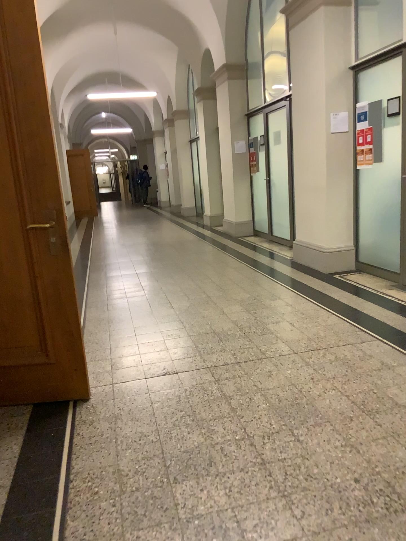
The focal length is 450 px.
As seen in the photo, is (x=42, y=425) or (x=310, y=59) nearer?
(x=42, y=425)

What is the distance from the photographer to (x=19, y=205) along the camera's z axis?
2328 mm

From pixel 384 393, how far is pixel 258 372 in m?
0.73

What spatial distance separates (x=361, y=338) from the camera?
315cm

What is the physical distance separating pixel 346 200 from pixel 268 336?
2329 millimetres

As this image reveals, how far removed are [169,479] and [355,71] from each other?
442cm

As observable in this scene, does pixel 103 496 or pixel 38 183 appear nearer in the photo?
pixel 103 496

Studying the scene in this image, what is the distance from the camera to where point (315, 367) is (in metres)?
2.75

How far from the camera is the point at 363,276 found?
15.3 ft

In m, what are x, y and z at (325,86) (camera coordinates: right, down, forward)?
(1.33, -1.92, 4.83)

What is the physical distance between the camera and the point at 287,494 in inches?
66.7

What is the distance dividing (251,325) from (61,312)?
65.3 inches

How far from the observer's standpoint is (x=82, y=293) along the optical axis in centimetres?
471

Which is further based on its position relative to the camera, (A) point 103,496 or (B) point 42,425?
(B) point 42,425

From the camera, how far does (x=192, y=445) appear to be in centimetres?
204

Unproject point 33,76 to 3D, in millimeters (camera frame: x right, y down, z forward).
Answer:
(-816, -915, 2176)

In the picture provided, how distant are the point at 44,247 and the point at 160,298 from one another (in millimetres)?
2229

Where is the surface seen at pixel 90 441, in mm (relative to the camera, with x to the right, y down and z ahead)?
(-530, 845, 2137)

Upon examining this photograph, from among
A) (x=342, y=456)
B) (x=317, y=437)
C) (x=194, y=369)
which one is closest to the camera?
(x=342, y=456)

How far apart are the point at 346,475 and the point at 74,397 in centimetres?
148

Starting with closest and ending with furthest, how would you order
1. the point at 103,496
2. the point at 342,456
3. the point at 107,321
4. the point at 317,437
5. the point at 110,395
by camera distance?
the point at 103,496, the point at 342,456, the point at 317,437, the point at 110,395, the point at 107,321

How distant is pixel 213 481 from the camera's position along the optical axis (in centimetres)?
180

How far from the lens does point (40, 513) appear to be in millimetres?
1698
